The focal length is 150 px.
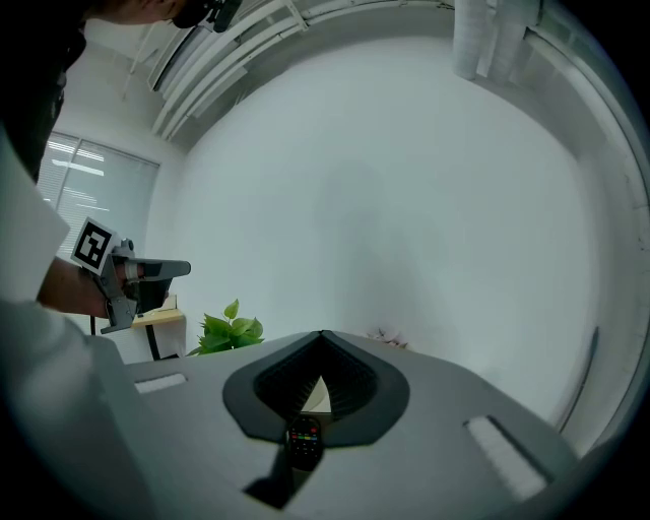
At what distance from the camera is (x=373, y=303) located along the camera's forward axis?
1.440ft

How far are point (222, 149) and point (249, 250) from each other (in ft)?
2.903

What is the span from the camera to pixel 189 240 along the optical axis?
96.0 centimetres

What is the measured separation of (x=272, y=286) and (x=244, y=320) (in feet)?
0.994

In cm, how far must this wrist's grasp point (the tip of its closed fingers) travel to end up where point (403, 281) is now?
38.2

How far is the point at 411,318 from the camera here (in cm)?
39.3

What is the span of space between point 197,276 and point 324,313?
0.963m

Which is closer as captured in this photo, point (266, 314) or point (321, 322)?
point (321, 322)

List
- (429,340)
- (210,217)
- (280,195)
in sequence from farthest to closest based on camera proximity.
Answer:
(210,217) → (280,195) → (429,340)

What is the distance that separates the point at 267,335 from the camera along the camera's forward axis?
598 millimetres

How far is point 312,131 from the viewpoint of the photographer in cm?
55.6

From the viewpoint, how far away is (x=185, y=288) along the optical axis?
38.68 inches

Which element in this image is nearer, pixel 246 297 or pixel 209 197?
pixel 246 297

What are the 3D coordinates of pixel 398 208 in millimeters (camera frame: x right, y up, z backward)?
(220, 150, -422)

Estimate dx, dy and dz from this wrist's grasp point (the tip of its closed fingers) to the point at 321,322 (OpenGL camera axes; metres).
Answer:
(-0.006, -0.165, -0.392)

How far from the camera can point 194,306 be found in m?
0.904

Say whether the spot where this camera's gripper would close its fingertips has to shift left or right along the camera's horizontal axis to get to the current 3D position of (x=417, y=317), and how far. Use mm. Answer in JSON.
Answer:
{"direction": "right", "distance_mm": 274}

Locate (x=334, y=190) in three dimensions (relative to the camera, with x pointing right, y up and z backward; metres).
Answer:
(0.033, 0.236, -0.505)

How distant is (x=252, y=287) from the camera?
641 millimetres

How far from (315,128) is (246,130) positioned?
1.905 feet

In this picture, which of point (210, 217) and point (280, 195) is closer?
point (280, 195)

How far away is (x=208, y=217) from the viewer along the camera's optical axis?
2.753 feet

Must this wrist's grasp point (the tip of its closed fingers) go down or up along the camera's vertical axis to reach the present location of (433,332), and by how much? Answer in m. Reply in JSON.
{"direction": "down", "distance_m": 0.162}

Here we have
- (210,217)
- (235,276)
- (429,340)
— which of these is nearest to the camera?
(429,340)

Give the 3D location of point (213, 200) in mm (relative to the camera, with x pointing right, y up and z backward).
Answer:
(-719, 374, -828)

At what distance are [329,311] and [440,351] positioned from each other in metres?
0.371

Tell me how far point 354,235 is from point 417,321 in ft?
1.054
